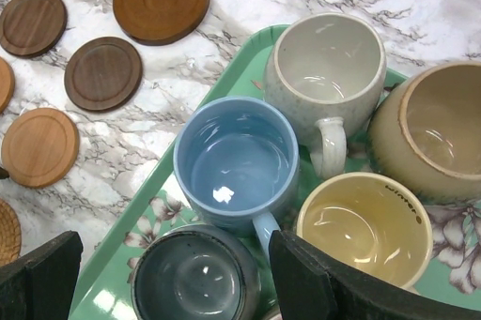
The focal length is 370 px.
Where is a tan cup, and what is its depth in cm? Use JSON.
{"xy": [430, 127], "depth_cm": 31.1}
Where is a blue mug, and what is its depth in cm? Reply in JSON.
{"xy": [237, 158], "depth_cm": 34.9}
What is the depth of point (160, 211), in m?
0.36
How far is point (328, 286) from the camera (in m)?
0.09
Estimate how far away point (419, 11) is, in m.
0.36
